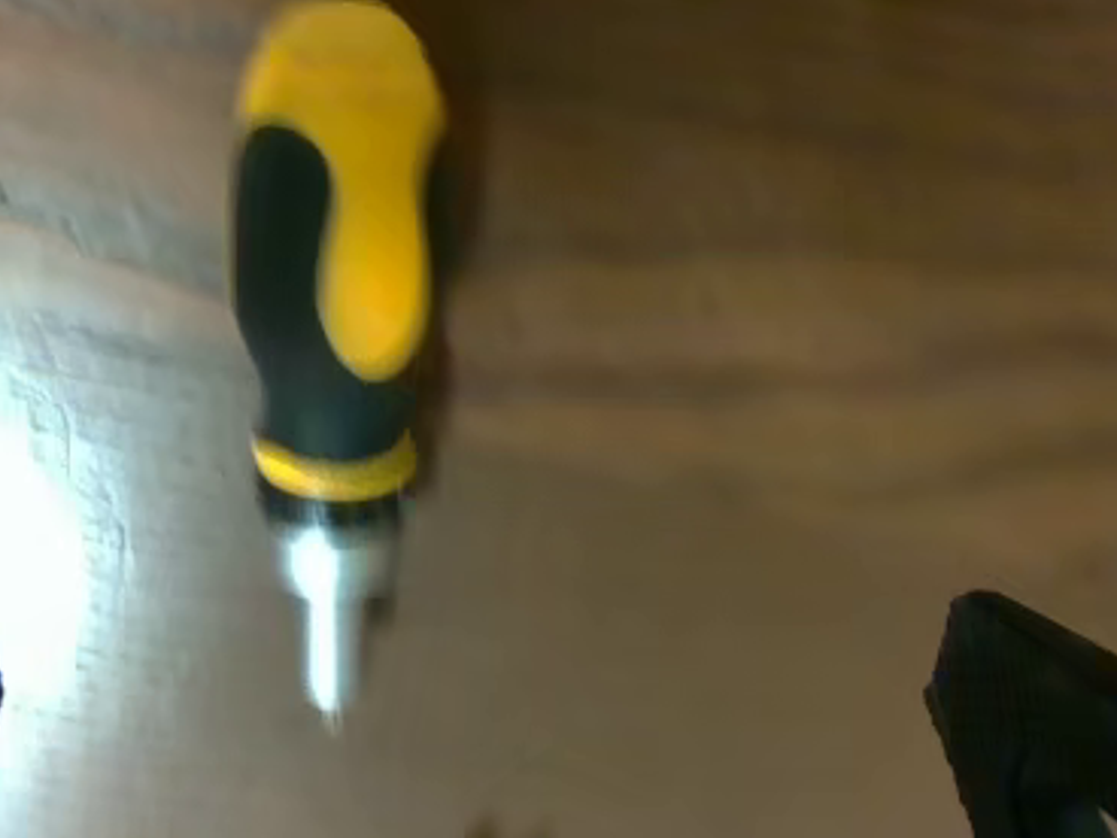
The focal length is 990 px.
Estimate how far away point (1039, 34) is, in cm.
15.9
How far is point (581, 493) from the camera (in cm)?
17.3
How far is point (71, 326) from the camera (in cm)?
15.6
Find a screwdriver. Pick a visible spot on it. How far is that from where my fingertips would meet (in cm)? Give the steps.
Where the fingertips would meet: pixel (453, 676), depth: about 9.5 cm
Screwdriver: pixel (338, 110), depth: about 12.3 cm
Ahead = object depth - fingertip depth = 12.3 - 9.5 = 2.8 cm
Right of the fingertips: about -1.4 cm
Down from the fingertips: about -6.0 cm
Straight-line distance = sqrt(ahead^2 + right^2 + down^2) = sqrt(2.8^2 + (-1.4)^2 + (-6.0)^2) = 6.8 cm
